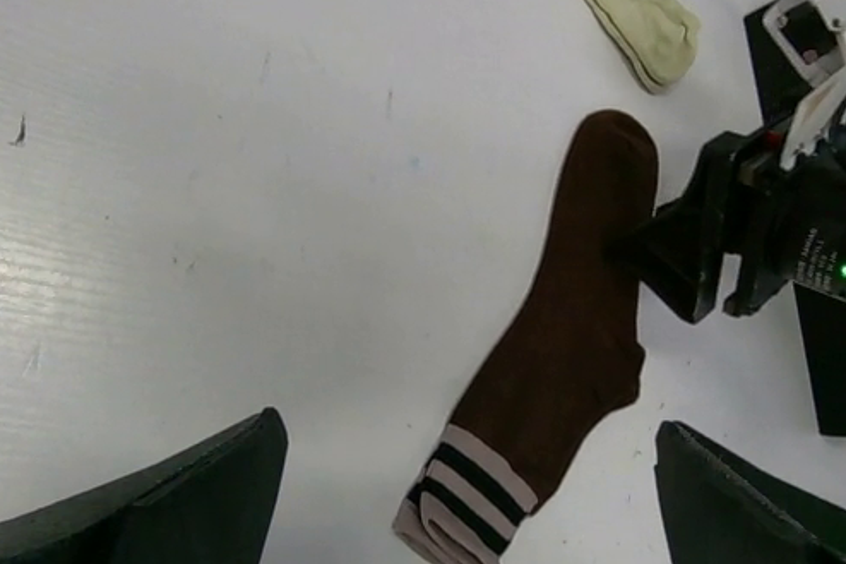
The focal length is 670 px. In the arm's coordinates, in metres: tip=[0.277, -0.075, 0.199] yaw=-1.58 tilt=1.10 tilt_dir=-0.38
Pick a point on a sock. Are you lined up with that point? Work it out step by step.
Sock: pixel (562, 366)
Where the gripper would land if lowered vertically: (241, 423)
Offset right in the image ≈ 0.185 m
Offset up in the image ≈ 0.036 m
Image right, in the arm's axes = (cos(yaw), sin(yaw)) = (cos(-1.58), sin(-1.58)) = (-0.009, -1.000)
Image up, in the arm's axes = (-sin(yaw), cos(yaw)) = (1.000, -0.009)
Move = offset right × image right + offset up × image up = 0.185 × (-0.009, -1.000) + 0.036 × (1.000, -0.009) = (0.034, -0.185) m
Goal = tip + move = (0.277, -0.075) + (0.034, -0.185) = (0.311, -0.260) m
Distance to move = √(0.034² + (-0.185)²) = 0.188 m
Lined up (within 0.02 m)? 0.188 ≥ 0.02, so no
